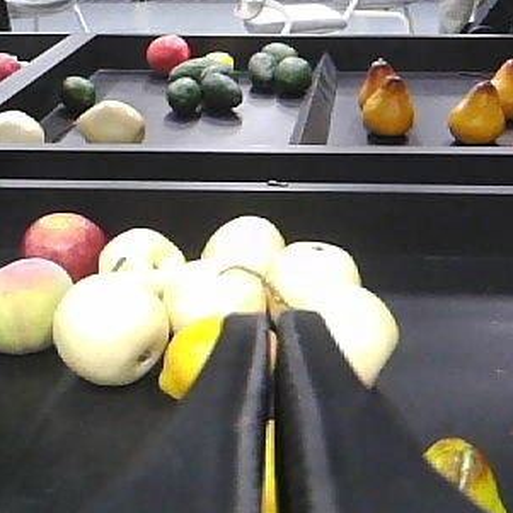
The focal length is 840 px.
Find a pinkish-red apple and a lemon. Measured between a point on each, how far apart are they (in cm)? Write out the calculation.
Pinkish-red apple: at (166, 51), depth ≈ 156.2 cm
Lemon: at (190, 350), depth ≈ 58.7 cm
Gap across the image ≈ 36.3 cm
Depth gap = 156.2 − 58.7 = 97.5 cm
Distance = √(gap across the image² + depth gap²) = √(36.3² + 97.5²) = 104.0 cm
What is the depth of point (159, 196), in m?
0.855
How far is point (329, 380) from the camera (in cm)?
9.5
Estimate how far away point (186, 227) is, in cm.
86.4
